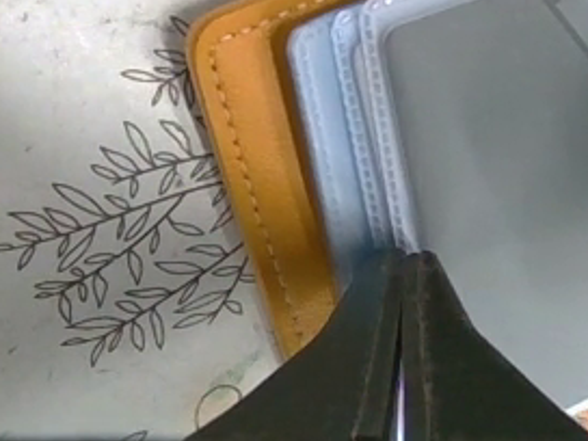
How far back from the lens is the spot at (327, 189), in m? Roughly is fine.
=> 0.14 metres.
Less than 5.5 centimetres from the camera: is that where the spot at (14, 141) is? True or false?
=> False.
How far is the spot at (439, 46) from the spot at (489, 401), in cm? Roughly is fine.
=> 7 centimetres.
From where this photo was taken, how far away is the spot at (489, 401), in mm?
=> 85 millimetres.
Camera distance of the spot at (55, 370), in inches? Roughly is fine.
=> 5 inches.
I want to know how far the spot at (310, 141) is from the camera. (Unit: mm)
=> 136 millimetres.
